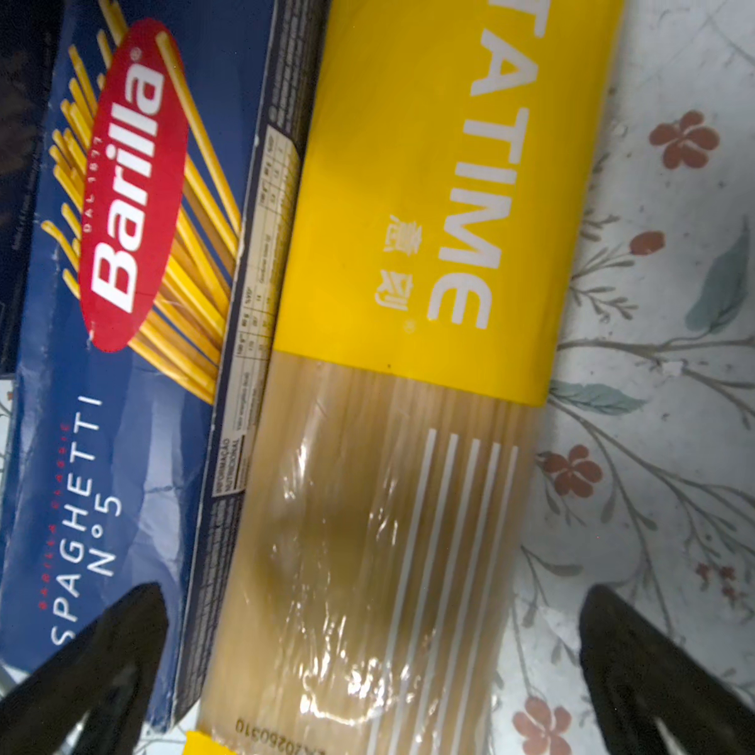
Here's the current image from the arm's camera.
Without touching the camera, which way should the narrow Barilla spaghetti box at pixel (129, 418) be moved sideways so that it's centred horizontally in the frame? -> Right
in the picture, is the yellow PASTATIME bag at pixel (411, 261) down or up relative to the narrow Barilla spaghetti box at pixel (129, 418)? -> Up
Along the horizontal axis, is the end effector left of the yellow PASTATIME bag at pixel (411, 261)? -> Yes
